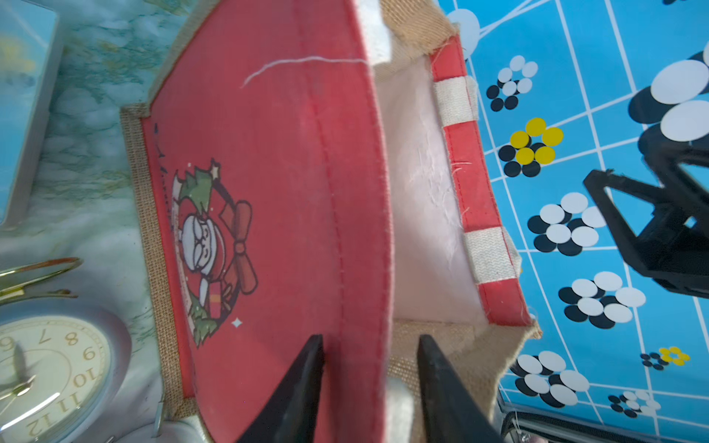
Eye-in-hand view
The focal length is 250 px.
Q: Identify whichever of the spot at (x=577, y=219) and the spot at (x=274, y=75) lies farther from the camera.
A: The spot at (x=577, y=219)
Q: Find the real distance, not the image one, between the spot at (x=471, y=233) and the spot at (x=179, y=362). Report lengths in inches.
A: 10.8 inches
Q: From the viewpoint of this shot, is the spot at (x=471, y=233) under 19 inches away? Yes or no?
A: Yes
